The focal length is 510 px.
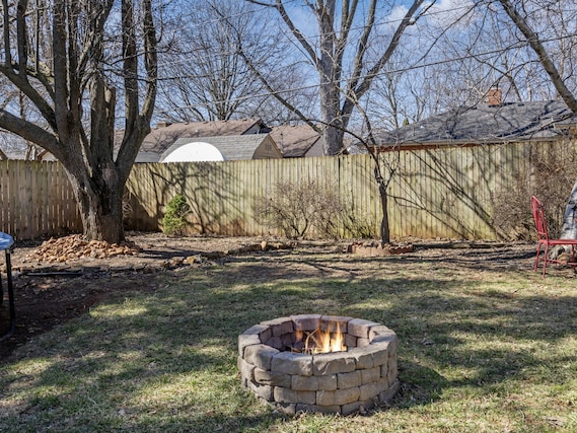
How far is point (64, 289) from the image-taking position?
5603 mm

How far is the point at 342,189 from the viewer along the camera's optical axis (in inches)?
404

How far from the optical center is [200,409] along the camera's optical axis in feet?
8.71

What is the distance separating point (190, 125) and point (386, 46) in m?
13.2

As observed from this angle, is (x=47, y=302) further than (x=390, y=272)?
No

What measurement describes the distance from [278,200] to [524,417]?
8342mm

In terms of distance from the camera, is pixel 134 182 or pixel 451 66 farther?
pixel 134 182

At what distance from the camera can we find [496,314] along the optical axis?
166 inches

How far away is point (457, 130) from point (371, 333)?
1177cm

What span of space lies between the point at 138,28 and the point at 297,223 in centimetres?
468

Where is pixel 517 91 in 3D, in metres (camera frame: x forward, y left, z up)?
(9.90, -4.50, 2.45)

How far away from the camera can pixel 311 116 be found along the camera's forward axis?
22.3m

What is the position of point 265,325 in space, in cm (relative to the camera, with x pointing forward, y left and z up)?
(315, 14, -67)

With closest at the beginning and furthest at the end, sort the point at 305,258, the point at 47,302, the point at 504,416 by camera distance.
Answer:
the point at 504,416, the point at 47,302, the point at 305,258

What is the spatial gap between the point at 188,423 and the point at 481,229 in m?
7.72

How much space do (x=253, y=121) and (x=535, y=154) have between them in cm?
1617

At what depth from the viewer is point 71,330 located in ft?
13.8

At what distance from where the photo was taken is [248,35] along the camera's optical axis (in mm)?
16165

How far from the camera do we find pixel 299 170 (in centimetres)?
1068

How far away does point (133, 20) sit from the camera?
7797mm

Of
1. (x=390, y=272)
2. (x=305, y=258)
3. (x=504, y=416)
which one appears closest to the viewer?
(x=504, y=416)

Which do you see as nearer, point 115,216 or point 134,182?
point 115,216

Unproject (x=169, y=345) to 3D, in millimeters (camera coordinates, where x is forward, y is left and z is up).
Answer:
(3724, 859, -934)
